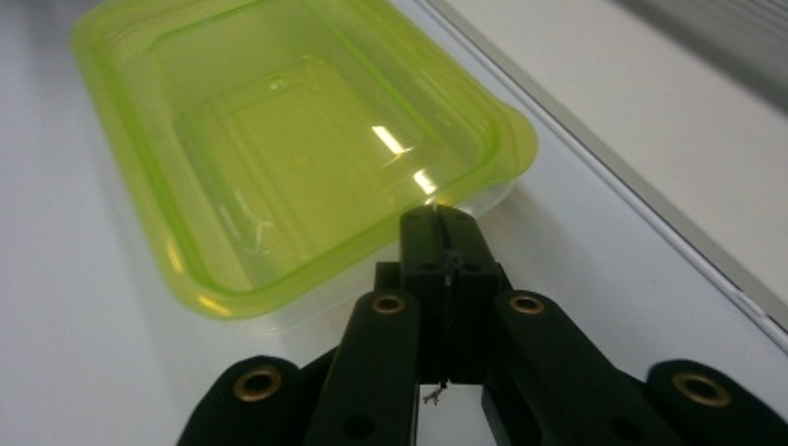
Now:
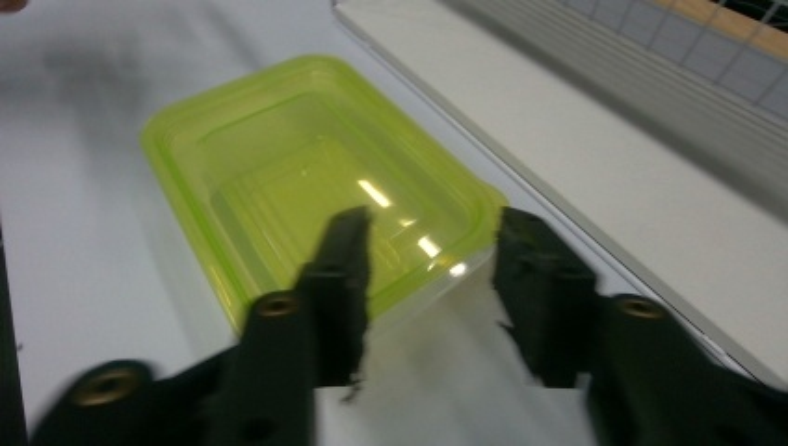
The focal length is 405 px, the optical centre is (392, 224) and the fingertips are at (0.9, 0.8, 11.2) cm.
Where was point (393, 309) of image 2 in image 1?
[373, 256]
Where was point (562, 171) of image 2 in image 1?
[585, 94]
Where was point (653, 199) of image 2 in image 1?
[692, 127]
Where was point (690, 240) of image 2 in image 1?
[733, 175]
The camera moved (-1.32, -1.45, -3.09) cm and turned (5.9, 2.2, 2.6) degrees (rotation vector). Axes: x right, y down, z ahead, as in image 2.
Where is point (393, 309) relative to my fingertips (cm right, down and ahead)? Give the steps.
In image 1: (373, 256)
Lens distortion: small
With the camera's turn undone = (373, 256) rotated by (-5.9, -2.2, -2.6) degrees = (359, 300)
Shift in x = 359 - 393 = -34 px
Pixels from centre = 359 - 392 = -33 px
Depth = (focal length * move right - pixels from centre * move ahead) / shift = (405 * (-1.32) - (-33) * (-3.09)) / (-34) = (-534.6 - 101.97) / (-34) = -636.57 / (-34) = 18.7 cm
Right of the camera = (x - centre x) * depth / focal length = (393 - 392) * 18.7 / 405 = 0.0 cm
Down from the camera = (y - centre y) * depth / focal length = (309 - 224) * 18.7 / 405 = 3.9 cm
From the fingertips = (right, down, depth) - fingertips = (0.0, 3.9, 18.7) - (0.9, 0.8, 11.2) = (-0.9, 3.1, 7.5) cm
Between the fingers? no
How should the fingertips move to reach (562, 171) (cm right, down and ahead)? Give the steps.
In image 1: (585, 94)
Lens distortion: small
With the camera's turn undone = (585, 94) rotated by (-5.9, -2.2, -2.6) degrees = (556, 133)
Shift in y = 133 - 171 = -38 px
Pixels from centre = 133 - 224 = -91 px
Depth = (focal length * move down - pixels from centre * move ahead) / shift = (405 * (-1.45) - (-91) * (-3.09)) / (-38) = (-587.25 - 281.19) / (-38) = -868.44 / (-38) = 22.9 cm
Right of the camera = (x - centre x) * depth / focal length = (562 - 392) * 22.9 / 405 = 9.6 cm
Down from the camera = (y - centre y) * depth / focal length = (171 - 224) * 22.9 / 405 = -3.0 cm
From the fingertips = (right, down, depth) - fingertips = (9.6, -3.0, 22.9) - (0.9, 0.8, 11.2) = (8.7, -3.8, 11.7) cm
Between the fingers? no
